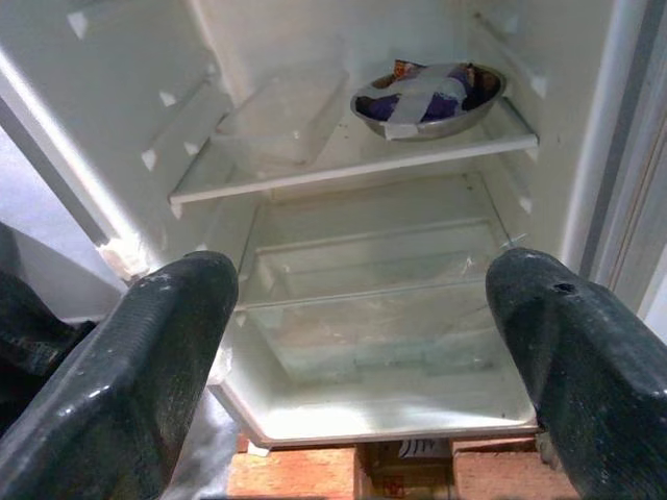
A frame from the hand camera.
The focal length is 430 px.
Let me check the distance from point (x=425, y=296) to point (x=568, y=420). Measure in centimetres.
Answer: 47.9 centimetres.
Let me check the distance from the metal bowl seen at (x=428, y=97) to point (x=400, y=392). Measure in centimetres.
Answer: 44.2 centimetres.
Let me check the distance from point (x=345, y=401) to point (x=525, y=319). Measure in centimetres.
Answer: 62.9 centimetres.
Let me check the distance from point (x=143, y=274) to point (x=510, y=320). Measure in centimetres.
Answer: 39.1 centimetres.
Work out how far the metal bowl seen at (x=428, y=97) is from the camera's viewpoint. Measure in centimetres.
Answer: 42.9 centimetres.
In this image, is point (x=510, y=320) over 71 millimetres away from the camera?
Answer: Yes.
